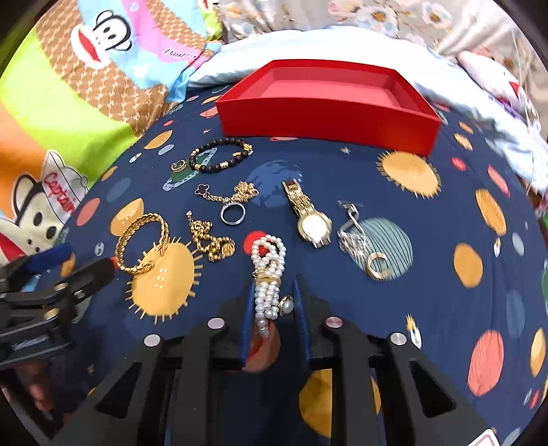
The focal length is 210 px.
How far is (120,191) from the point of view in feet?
0.690

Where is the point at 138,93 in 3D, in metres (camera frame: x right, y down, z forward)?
(-0.308, -0.308, 0.327)

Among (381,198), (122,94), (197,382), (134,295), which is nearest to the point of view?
(197,382)

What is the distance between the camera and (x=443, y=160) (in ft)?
0.577

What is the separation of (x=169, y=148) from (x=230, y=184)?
13.8 cm

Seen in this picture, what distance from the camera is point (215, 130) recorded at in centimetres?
25.1

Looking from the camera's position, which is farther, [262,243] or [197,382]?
[262,243]

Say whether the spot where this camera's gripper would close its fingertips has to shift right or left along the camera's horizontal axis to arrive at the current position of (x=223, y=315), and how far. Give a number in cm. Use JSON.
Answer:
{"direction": "left", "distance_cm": 2.3}

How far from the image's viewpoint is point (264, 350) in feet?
0.350

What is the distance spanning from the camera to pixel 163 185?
0.200 metres

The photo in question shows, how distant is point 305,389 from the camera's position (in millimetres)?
91

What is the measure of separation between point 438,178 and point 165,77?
1.743ft

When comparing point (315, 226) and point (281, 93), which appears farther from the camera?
point (281, 93)

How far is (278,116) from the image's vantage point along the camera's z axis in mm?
195

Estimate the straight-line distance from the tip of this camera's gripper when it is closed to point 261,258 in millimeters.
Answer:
22

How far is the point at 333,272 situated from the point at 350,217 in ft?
0.144

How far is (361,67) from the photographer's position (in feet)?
0.922

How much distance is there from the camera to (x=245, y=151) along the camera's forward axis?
203 mm

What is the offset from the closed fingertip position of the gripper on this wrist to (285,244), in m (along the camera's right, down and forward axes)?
(0.006, -0.027, 0.015)

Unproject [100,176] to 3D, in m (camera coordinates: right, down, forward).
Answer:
(-0.292, -0.090, 0.257)

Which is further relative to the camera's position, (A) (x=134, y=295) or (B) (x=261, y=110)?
(B) (x=261, y=110)

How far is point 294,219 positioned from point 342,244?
0.040 meters

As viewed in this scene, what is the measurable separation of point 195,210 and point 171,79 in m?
0.385

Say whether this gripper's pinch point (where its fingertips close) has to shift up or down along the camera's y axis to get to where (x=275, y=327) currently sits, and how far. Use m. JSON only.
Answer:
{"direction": "down", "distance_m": 0.019}

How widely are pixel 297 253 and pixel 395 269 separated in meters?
0.067

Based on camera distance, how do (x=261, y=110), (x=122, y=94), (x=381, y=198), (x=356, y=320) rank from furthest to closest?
(x=122, y=94) > (x=261, y=110) > (x=381, y=198) > (x=356, y=320)

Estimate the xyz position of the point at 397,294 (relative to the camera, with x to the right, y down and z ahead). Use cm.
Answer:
(7.6, 4.0, 11.2)
